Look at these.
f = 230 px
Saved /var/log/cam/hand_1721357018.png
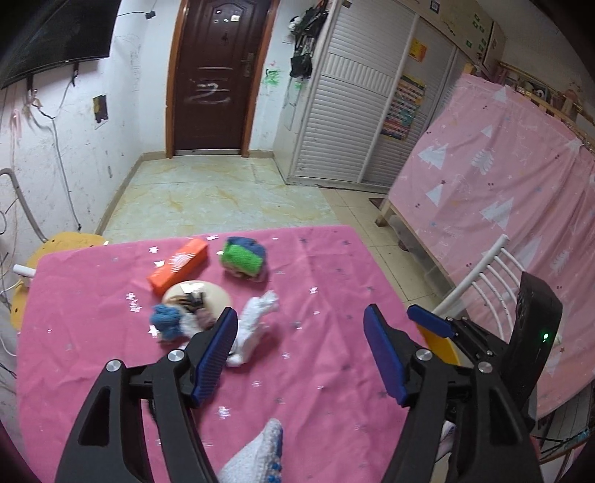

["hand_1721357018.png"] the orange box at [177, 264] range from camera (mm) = 245
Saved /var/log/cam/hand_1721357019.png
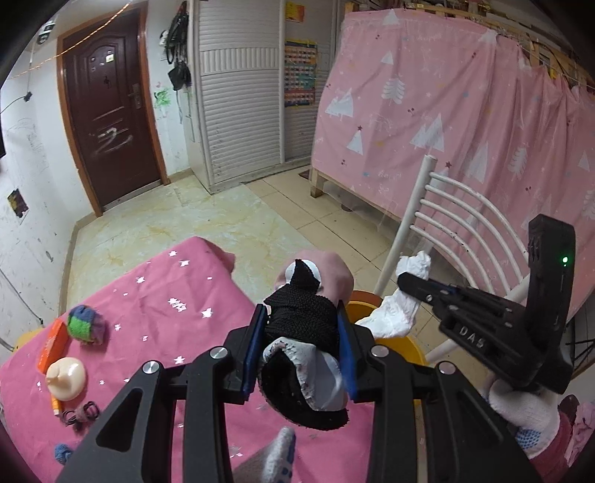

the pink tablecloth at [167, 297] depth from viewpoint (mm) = 251
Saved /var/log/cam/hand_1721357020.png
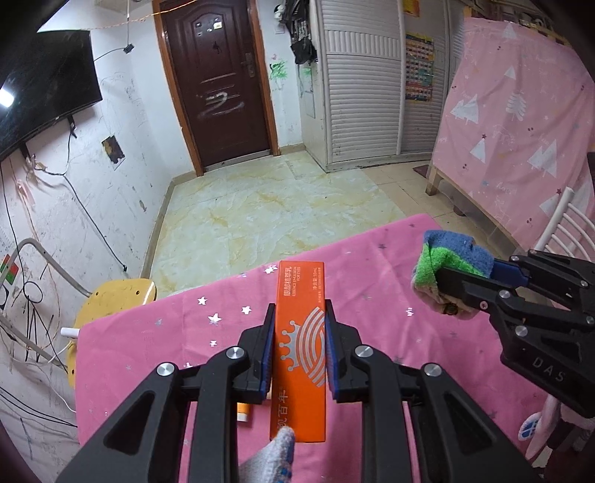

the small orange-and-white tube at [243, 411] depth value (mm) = 156
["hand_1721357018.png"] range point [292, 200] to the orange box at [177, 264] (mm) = 1640
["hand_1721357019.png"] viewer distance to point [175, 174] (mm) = 2030
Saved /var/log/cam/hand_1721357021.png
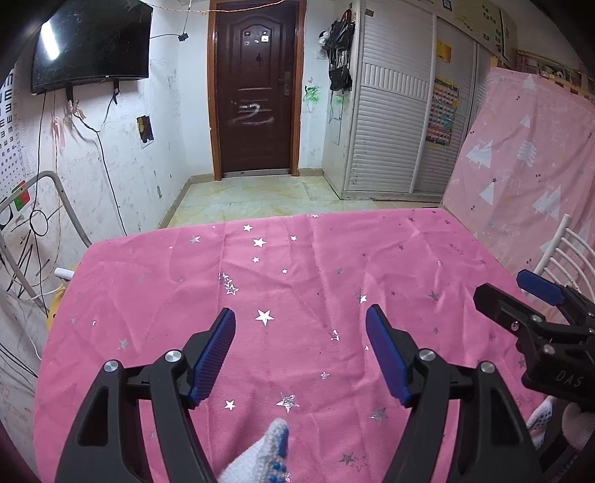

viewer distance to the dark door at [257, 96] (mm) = 1820
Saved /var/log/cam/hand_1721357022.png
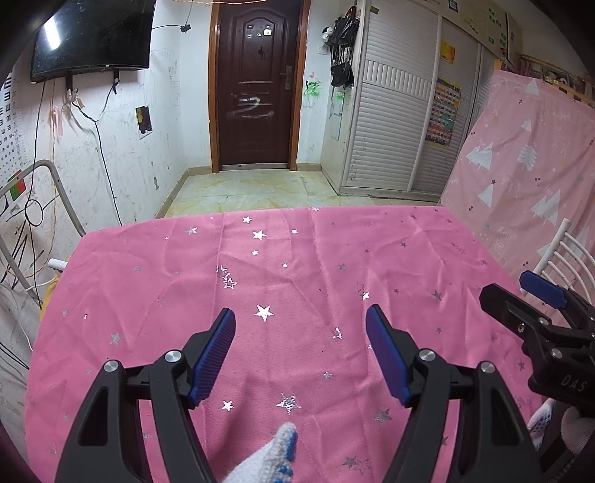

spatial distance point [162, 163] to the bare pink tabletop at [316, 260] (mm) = 1810
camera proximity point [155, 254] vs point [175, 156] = point [155, 254]
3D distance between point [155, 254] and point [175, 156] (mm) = 2008
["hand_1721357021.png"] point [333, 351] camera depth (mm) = 154
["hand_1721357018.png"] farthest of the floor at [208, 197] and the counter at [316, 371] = floor
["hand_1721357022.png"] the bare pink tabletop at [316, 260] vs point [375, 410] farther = bare pink tabletop at [316, 260]
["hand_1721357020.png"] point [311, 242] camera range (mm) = 1337
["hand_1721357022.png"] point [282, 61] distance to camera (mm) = 1598
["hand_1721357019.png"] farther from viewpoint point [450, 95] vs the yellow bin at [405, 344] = point [450, 95]
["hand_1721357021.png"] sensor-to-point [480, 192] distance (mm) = 1122
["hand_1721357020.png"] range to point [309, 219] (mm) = 1481
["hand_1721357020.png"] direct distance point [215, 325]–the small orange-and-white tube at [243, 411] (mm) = 98
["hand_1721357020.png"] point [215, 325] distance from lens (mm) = 224
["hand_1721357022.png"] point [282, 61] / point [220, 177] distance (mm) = 1329
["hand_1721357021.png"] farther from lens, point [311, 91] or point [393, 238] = point [311, 91]
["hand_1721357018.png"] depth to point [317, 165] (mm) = 1924
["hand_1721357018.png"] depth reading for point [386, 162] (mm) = 2107
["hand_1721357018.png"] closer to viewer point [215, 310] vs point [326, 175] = point [215, 310]
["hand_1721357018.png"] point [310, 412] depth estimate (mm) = 185
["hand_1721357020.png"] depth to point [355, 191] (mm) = 1655
